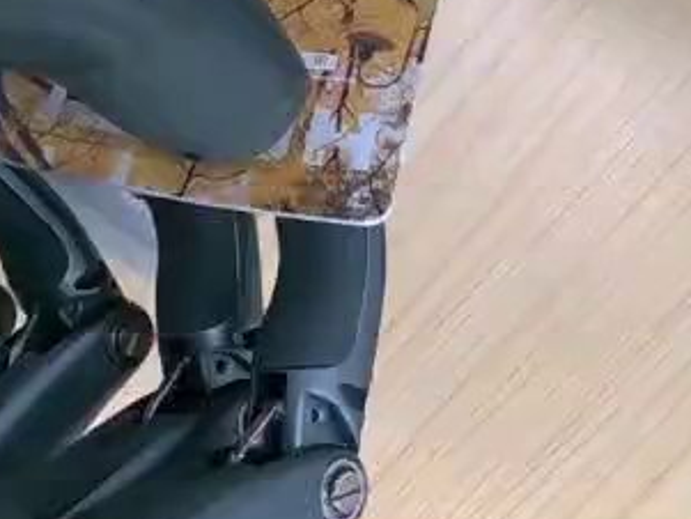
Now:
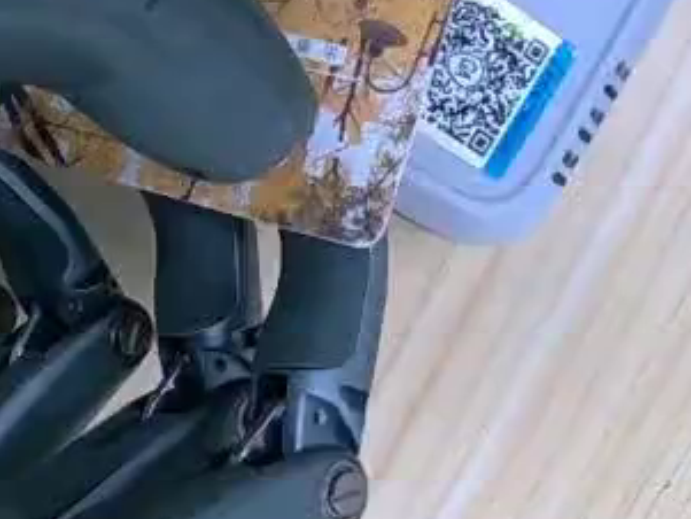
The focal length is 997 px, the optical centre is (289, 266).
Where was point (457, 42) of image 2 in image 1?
hidden
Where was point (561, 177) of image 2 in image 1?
hidden
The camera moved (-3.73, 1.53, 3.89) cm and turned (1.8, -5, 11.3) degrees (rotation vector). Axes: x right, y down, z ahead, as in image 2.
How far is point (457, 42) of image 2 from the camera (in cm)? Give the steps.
Same point in image 1: hidden, so can't triangulate
Estimated depth ≈ 15.7 cm
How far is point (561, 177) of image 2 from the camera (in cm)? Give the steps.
Same point in image 1: hidden, so can't triangulate
Estimated depth ≈ 16.7 cm
